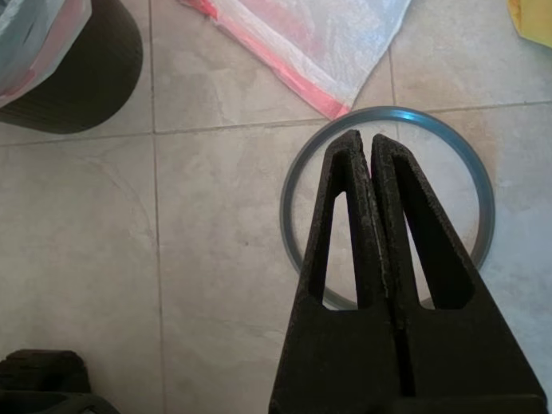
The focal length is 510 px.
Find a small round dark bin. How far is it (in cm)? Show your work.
Position in the image: (76, 100)
Endpoints: (38, 130), (124, 7)
Apparent span = √((124 − 38)² + (130 − 7)²) = 150 px
Real span ≈ 17.4 cm
Distance = focal length × real span / apparent span = 510 × 17.4 / 150 = 59.2 cm
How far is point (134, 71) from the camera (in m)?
0.627
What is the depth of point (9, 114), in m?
0.509
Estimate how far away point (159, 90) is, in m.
0.643
